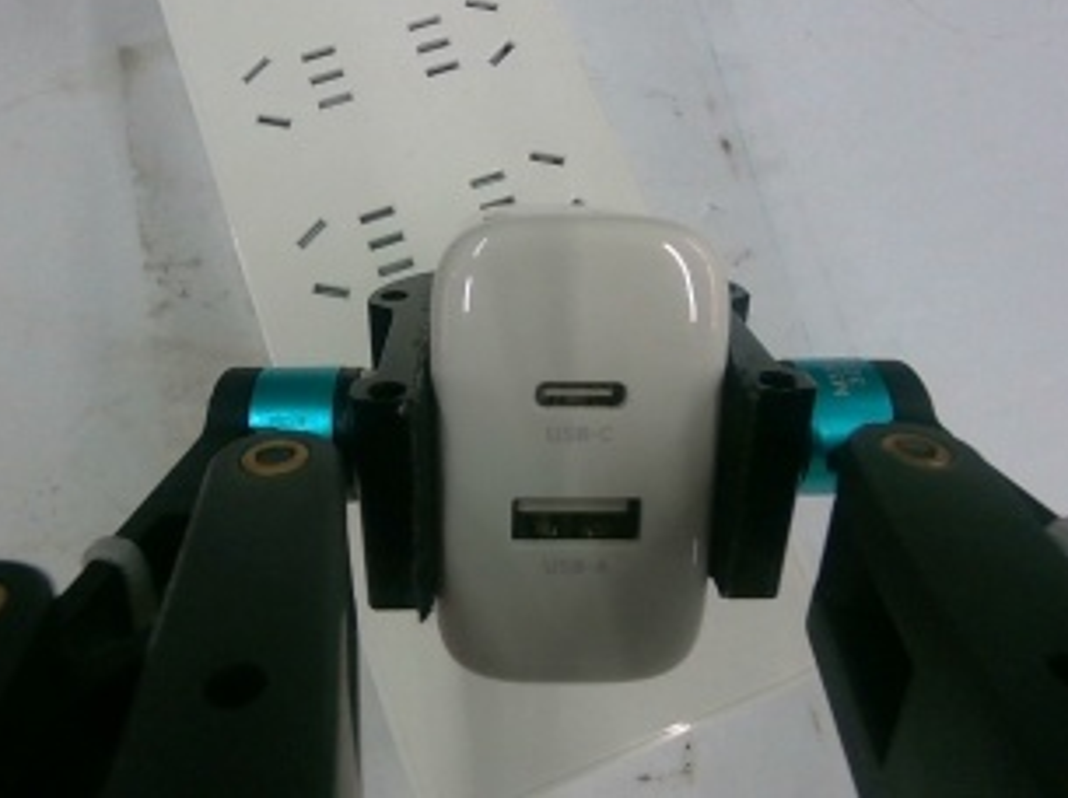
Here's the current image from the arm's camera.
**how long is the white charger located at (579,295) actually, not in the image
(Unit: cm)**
5.9 cm

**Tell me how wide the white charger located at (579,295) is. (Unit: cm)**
3.3 cm

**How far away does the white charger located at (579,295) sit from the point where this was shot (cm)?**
8.9 cm

